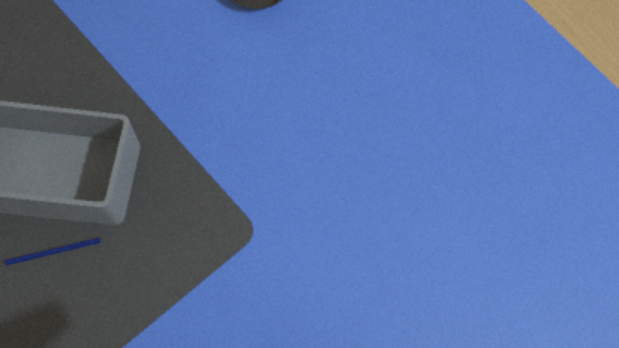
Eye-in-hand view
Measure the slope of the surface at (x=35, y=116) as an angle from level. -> 89°
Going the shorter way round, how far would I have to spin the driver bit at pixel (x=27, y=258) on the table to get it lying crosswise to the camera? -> 17°
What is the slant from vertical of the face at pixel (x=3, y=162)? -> 90°
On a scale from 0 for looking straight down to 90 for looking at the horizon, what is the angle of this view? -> 25°
